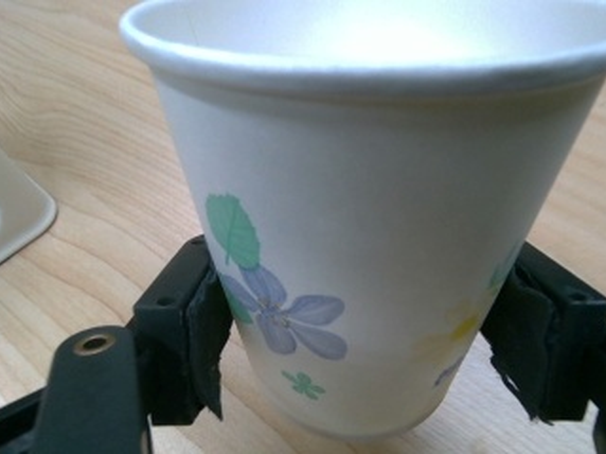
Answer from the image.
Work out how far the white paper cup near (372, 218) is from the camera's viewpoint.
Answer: 4.7 cm
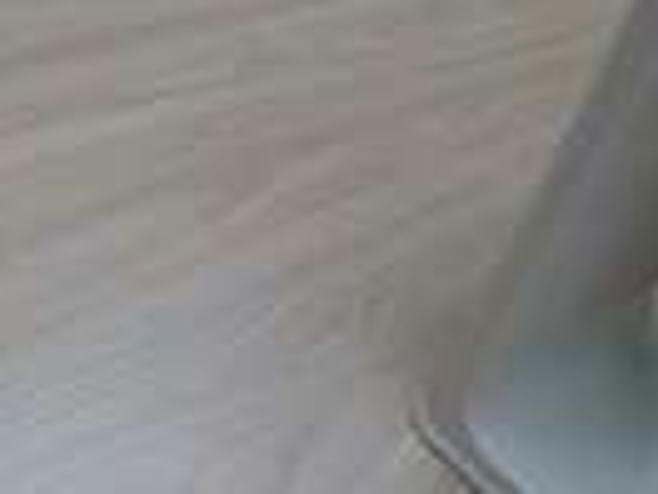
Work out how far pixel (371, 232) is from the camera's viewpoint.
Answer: 39.7 cm
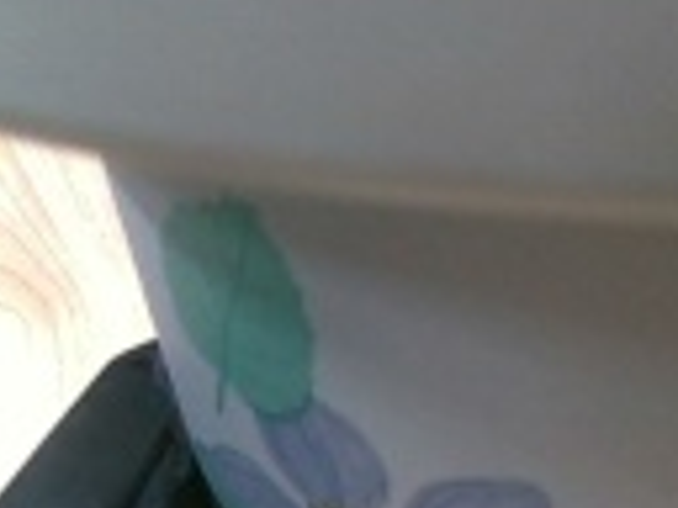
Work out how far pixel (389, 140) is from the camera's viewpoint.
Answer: 3.7 cm
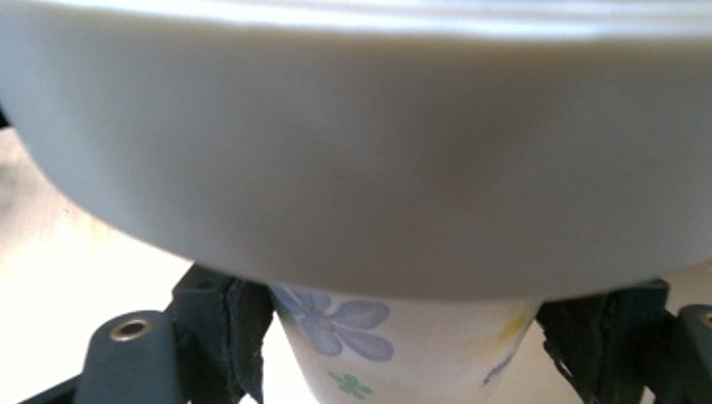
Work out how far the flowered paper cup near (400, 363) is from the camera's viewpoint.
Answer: 7.2 cm
